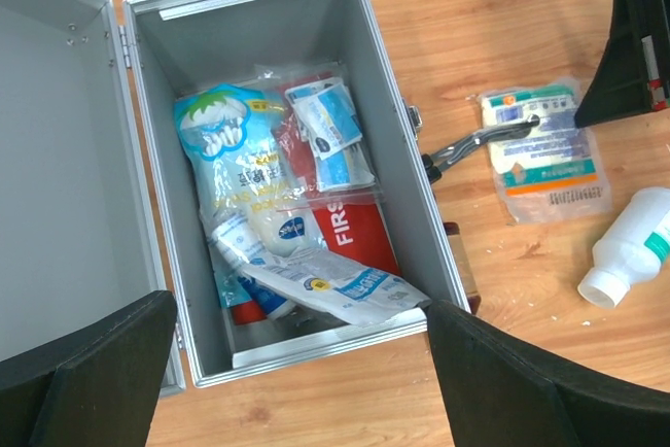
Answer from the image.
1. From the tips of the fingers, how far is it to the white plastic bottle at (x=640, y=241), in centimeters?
31.4 cm
